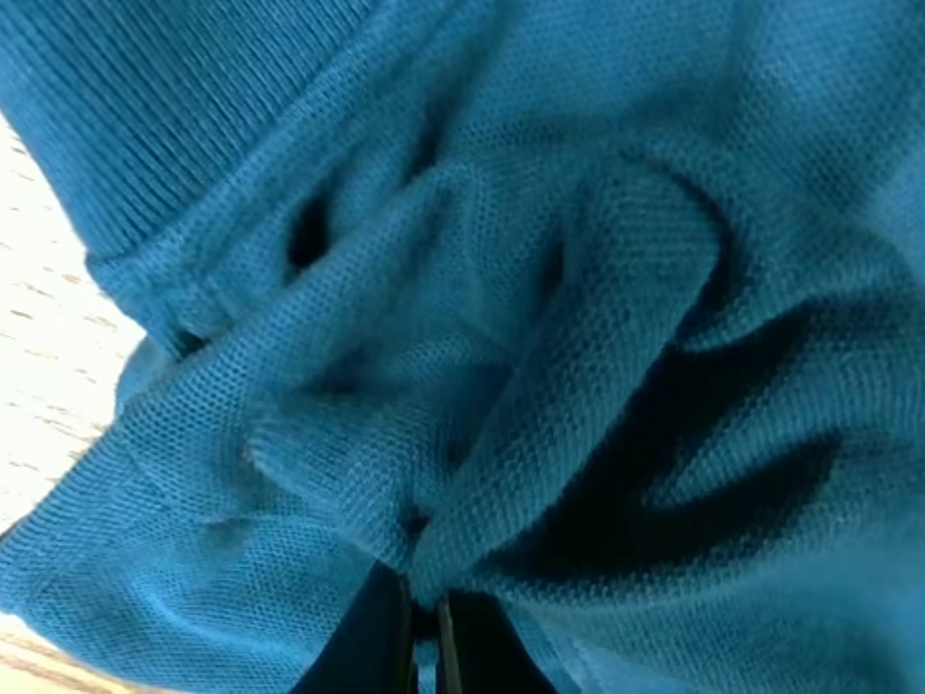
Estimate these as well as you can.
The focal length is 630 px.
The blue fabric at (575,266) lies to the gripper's right.
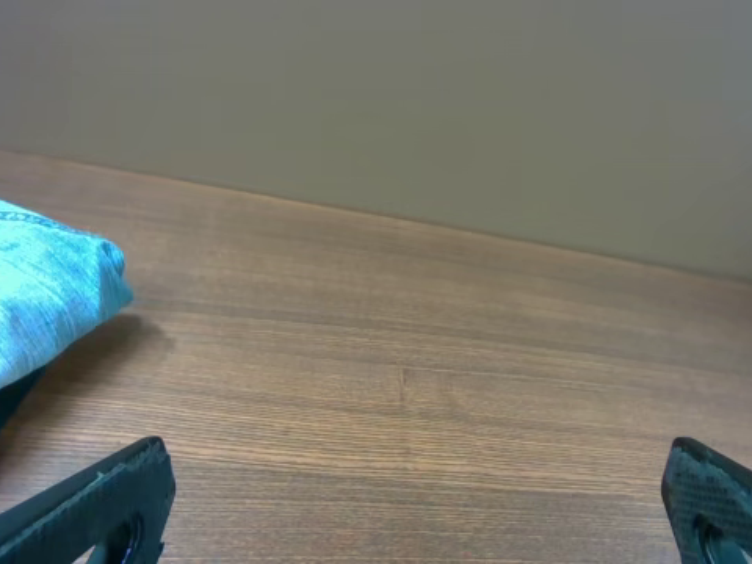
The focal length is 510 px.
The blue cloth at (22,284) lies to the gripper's left.
